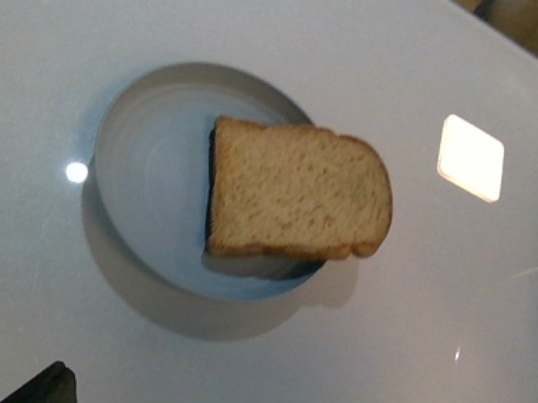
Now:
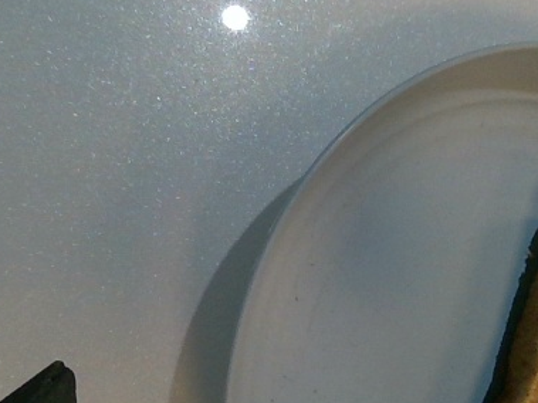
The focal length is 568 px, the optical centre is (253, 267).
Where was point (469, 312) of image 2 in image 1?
[192, 165]
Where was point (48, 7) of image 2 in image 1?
out of view
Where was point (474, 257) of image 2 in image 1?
[188, 145]
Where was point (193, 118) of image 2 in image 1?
[61, 118]
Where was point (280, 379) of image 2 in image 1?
[123, 199]
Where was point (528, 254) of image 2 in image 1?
[209, 140]
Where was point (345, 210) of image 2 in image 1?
[130, 137]
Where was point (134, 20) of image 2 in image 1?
[29, 89]
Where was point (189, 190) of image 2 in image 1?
[67, 143]
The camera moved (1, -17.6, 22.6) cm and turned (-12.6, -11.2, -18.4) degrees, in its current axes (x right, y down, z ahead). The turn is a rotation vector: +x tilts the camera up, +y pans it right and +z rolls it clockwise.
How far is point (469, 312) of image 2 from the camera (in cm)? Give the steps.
In image 1: (192, 165)
Lens distortion: small
Corrected for the turn = (192, 165) rotated by (12.6, 11.2, 18.4) degrees = (361, 33)
Shift in y = 33 - 312 = -279 px
Pixels from centre = 33 - 267 = -234 px
Depth = (focal length × move down - pixels from centre × move ahead) / shift = (568 × (-17.6) - (-234) × 22.6) / (-279) = (-9996.8 - (-5288.4)) / (-279) = -4708.4 / (-279) = 16.9 cm
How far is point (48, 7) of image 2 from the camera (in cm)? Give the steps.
In image 1: out of view, so can't triangulate
Depth ≈ 14.7 cm
